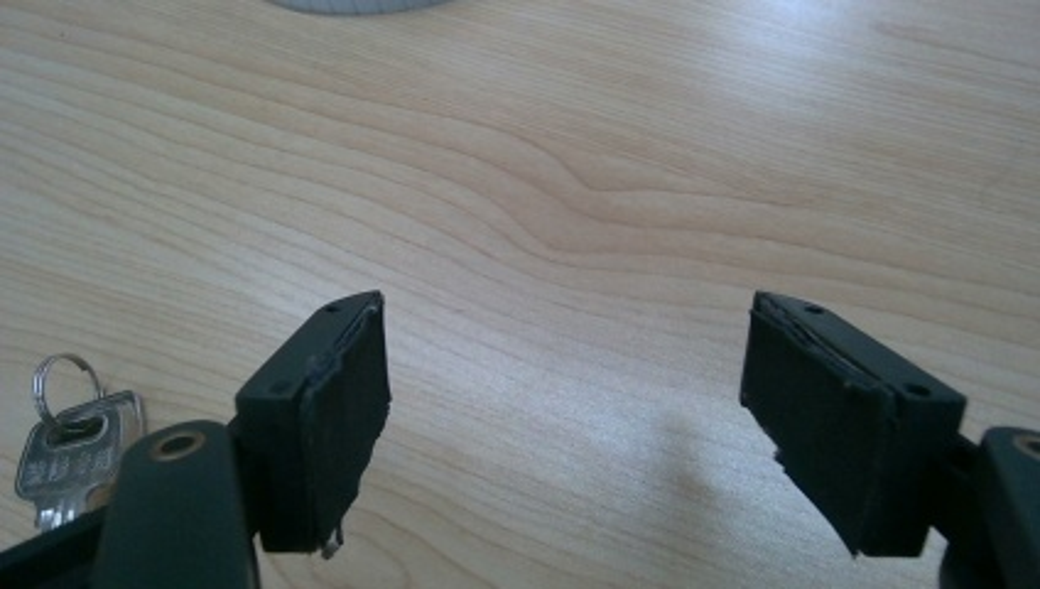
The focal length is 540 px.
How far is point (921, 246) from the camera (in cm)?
15.0
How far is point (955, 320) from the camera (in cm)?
14.0
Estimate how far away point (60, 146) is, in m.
0.190
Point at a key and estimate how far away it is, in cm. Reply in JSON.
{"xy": [69, 452], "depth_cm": 12.5}
